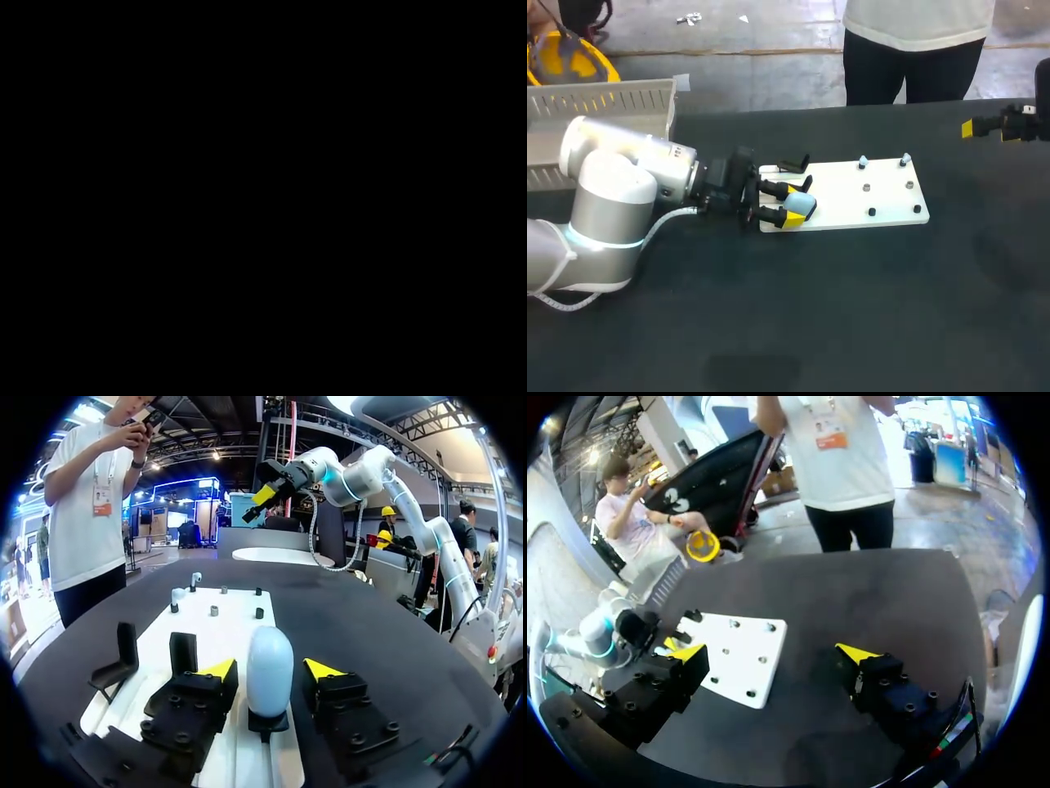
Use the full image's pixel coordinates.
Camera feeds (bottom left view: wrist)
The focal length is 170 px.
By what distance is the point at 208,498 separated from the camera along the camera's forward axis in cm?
533.9

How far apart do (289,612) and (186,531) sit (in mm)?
5784

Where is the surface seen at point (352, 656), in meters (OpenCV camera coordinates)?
(0.091, 0.067, 0.164)

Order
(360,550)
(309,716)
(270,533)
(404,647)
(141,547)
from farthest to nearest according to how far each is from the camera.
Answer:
(141,547) > (360,550) > (270,533) > (404,647) > (309,716)

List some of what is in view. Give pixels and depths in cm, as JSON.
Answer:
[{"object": "light blue earbud case", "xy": [269, 669], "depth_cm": 7.4}]

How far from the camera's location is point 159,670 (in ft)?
0.367

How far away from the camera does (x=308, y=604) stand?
0.296 metres

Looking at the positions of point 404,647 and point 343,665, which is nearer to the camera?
point 343,665

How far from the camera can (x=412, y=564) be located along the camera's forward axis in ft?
4.981

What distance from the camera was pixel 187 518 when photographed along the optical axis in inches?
212.34

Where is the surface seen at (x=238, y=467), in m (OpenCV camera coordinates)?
(-1.131, -4.796, 5.040)

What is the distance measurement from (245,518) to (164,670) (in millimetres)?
352

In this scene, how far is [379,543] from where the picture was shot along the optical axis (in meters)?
1.795

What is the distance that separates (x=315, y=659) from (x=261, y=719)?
0.329 feet

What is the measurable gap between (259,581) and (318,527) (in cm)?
121.9

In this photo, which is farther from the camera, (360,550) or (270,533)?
(360,550)

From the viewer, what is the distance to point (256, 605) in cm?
25.8

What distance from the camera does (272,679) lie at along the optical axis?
0.243ft
